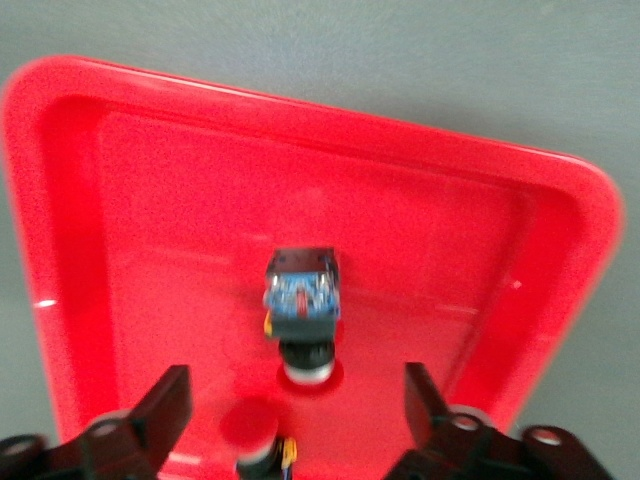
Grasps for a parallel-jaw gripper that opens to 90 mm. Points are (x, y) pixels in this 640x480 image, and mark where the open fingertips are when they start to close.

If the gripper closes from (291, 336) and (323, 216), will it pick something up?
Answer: No

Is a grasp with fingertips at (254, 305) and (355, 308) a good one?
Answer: Yes

